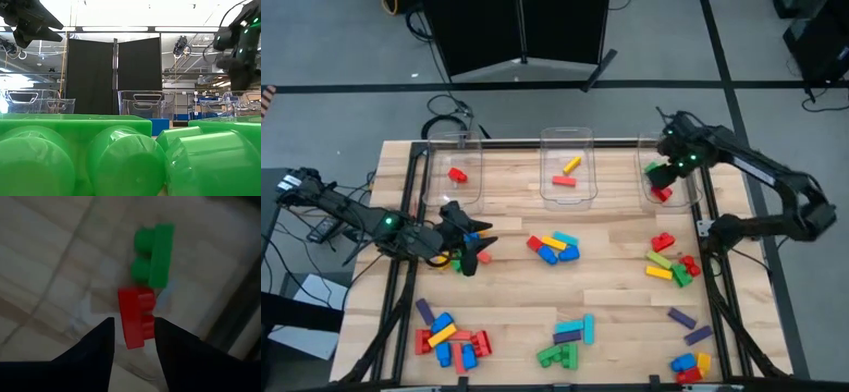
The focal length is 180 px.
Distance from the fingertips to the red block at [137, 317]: 7.0 cm.
